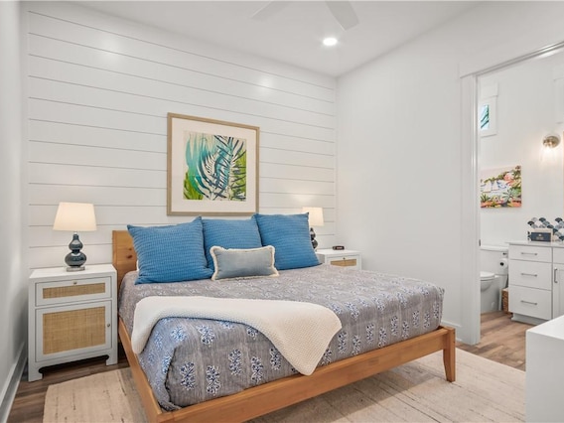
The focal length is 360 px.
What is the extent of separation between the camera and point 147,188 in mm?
3372

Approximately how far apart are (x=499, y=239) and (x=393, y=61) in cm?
263

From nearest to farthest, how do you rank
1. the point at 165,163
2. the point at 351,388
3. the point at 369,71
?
the point at 351,388 < the point at 165,163 < the point at 369,71

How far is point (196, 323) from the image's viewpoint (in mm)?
1615

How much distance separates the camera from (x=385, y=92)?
12.7 ft

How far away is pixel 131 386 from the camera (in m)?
2.37

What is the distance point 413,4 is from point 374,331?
264 cm

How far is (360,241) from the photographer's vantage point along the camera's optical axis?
13.8 ft

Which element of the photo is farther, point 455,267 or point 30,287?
point 455,267

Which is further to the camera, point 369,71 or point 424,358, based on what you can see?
point 369,71

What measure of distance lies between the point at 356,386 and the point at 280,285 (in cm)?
81

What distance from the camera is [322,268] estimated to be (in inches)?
124

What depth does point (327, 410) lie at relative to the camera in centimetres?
204

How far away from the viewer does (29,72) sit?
2.92m

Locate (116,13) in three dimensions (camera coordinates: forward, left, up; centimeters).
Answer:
(320, 144, 173)

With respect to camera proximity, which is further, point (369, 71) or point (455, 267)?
point (369, 71)

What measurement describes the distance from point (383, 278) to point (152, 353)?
166 cm

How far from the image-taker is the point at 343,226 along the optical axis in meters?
4.46

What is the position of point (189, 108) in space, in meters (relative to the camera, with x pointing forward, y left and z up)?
(3.58, 0.91, 1.01)

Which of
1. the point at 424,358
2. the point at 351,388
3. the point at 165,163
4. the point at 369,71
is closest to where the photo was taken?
the point at 351,388

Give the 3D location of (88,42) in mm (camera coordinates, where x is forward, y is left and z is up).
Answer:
(3146, 1647, 1446)

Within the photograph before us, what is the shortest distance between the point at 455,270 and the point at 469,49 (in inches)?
76.0

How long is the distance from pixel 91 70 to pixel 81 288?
72.8 inches
